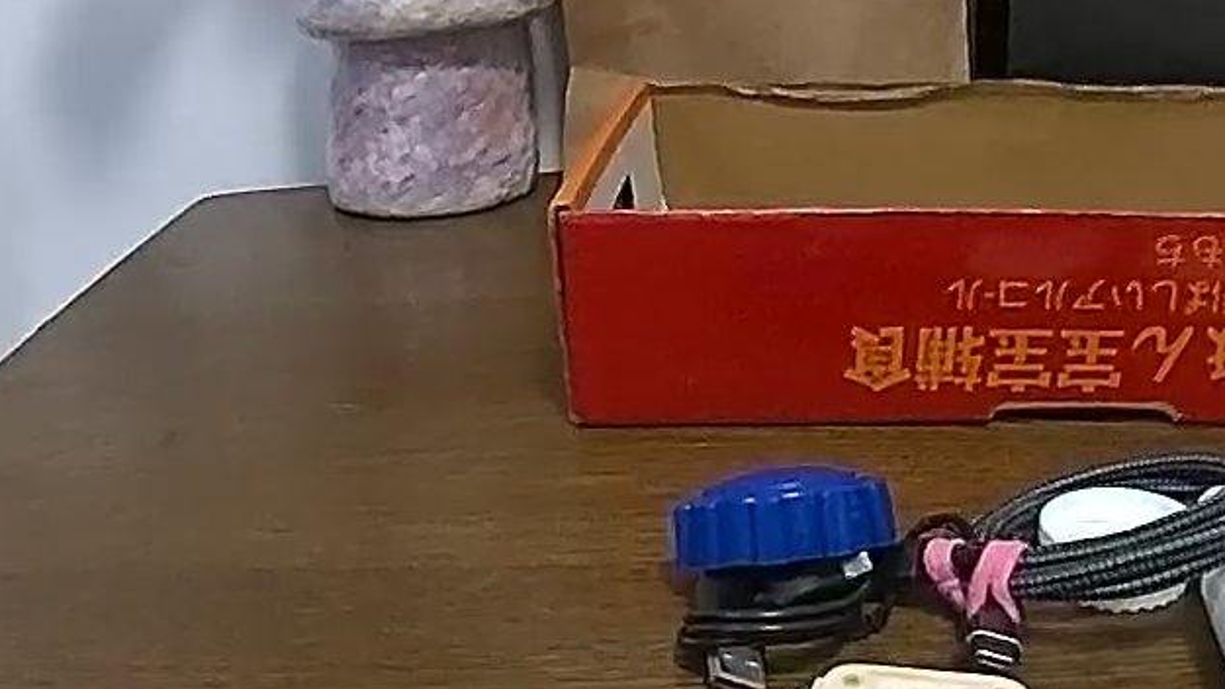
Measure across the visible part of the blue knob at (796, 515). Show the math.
Actual size ≈ 5.3 cm
Edge pixels: (672, 533), (889, 502)
Size in the image = √((889 - 672)² + (533 - 502)²) = 219 px
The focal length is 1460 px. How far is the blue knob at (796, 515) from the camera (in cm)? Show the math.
Distance = focal length × actual size / size in the image = 1460 × 5.3 / 219 = 35.3 cm
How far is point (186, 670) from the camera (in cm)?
33.9
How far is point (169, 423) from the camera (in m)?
0.48
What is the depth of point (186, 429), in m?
0.47
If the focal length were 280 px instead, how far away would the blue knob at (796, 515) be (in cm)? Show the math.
Distance = focal length × actual size / size in the image = 280 × 5.3 / 219 = 6.8 cm
